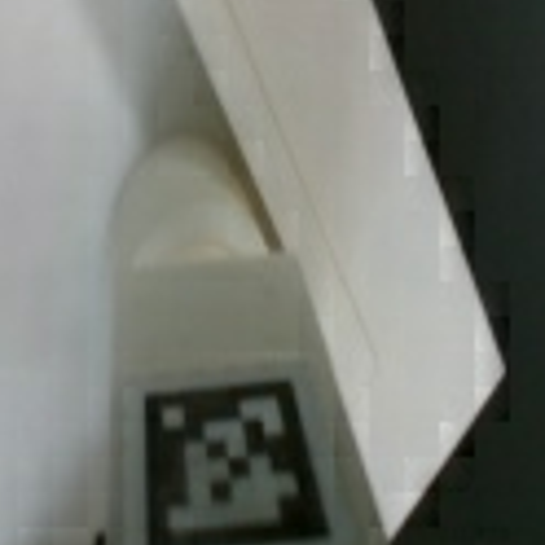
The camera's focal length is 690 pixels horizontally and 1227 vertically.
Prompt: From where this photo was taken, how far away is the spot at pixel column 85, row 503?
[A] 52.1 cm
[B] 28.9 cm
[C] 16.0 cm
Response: [C]

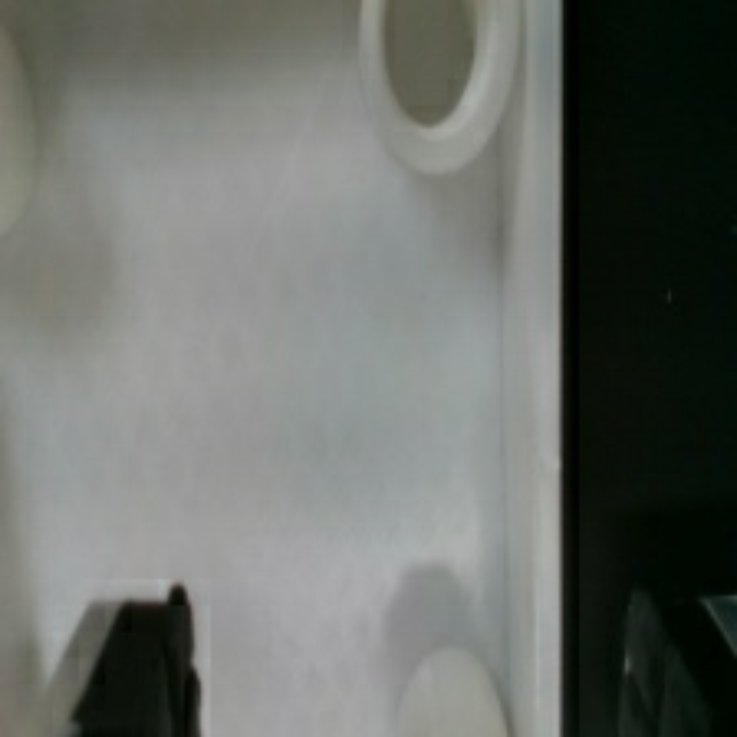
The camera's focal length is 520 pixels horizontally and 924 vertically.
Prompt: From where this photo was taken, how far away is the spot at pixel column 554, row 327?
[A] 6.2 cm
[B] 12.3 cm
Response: [B]

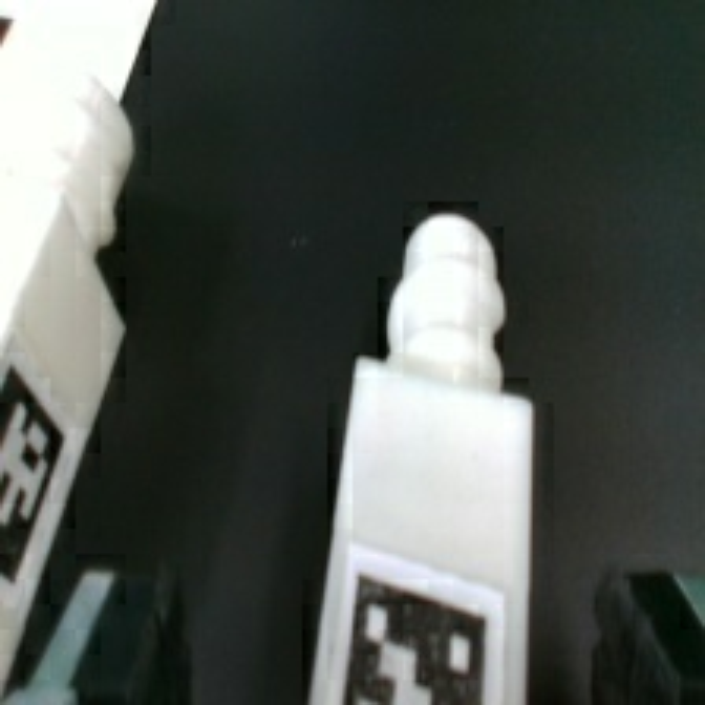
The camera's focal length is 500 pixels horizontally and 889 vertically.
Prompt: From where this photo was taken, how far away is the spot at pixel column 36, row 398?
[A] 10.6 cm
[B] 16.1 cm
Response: [A]

